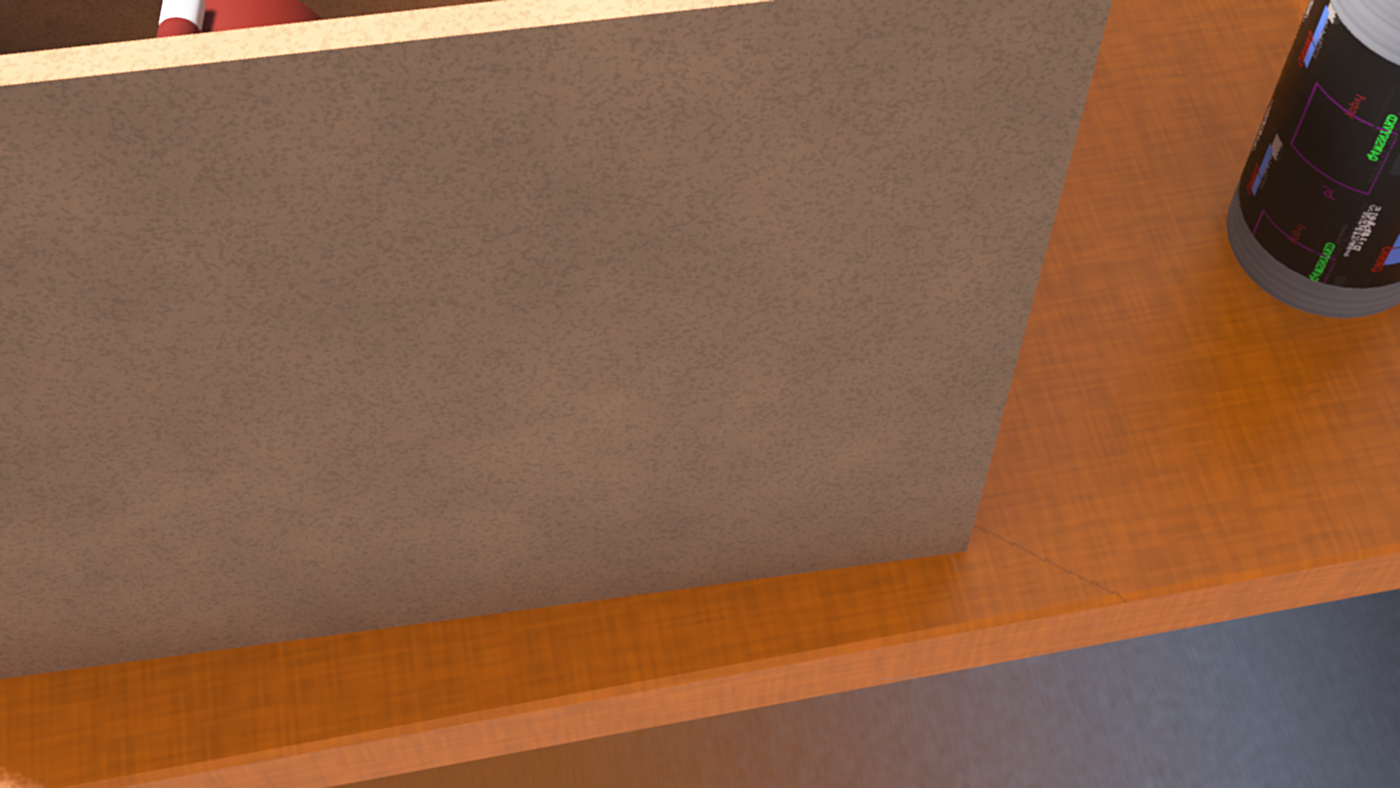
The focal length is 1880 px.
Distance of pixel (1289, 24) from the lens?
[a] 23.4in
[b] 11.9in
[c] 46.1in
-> [a] 23.4in
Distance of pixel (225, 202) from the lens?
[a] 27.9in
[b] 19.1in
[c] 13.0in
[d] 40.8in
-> [c] 13.0in
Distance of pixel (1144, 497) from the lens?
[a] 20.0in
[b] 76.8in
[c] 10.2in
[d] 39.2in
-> [a] 20.0in
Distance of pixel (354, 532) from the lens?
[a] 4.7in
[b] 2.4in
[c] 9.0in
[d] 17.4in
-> [d] 17.4in
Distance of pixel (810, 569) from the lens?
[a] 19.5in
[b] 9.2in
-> [a] 19.5in
